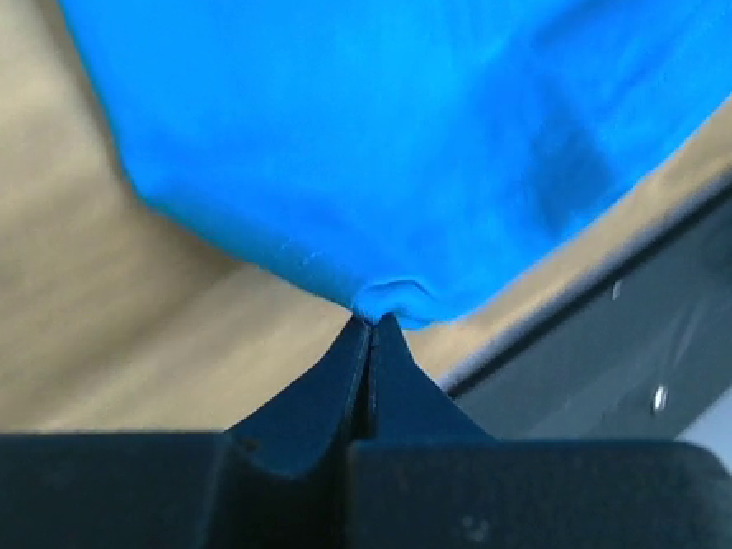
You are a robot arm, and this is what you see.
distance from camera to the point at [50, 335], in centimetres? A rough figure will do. approximately 16 cm
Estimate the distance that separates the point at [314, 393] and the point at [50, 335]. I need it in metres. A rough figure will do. approximately 0.09 m
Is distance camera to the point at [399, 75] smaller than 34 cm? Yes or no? yes
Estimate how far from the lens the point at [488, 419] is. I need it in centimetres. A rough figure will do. approximately 26 cm
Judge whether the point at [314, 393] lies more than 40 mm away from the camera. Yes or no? yes
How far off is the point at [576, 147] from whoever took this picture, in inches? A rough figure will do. approximately 8 in
